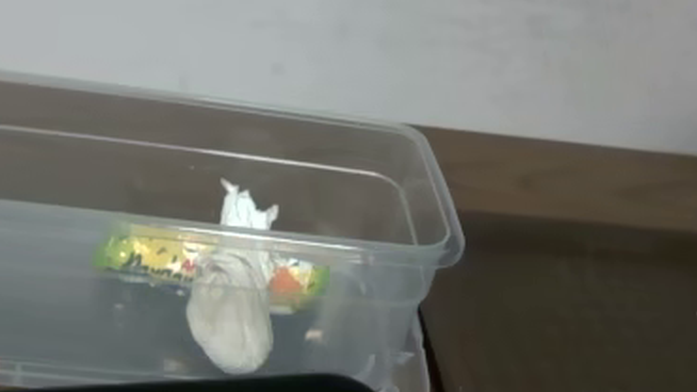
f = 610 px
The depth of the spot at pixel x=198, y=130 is 36 centimetres.
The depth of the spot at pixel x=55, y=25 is 55 centimetres.
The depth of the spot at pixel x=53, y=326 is 27 centimetres.
